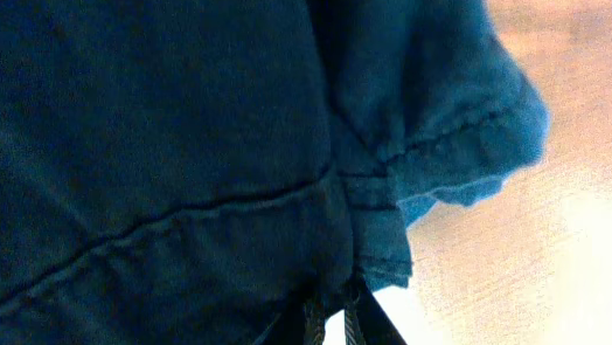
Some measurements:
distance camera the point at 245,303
Somewhere near 4.2 in.
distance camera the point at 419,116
Somewhere near 4.0 in.
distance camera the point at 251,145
Somewhere near 4.0 in.
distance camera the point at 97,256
Somewhere near 4.1 in.
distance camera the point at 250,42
Somewhere near 3.8 in.
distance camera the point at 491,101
Somewhere near 4.0 in.
